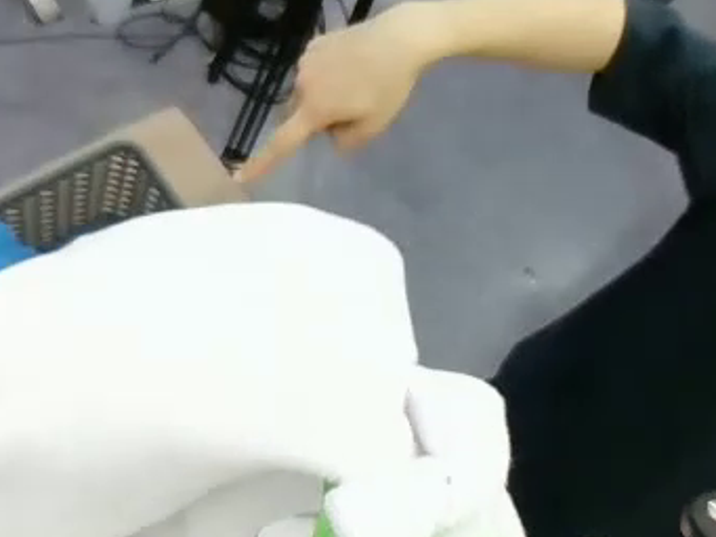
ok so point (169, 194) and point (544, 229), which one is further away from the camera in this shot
Point (544, 229) lies farther out.

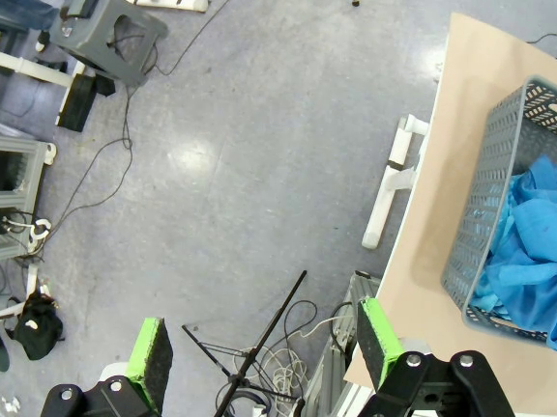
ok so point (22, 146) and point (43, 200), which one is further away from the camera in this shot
Point (43, 200) lies farther out.

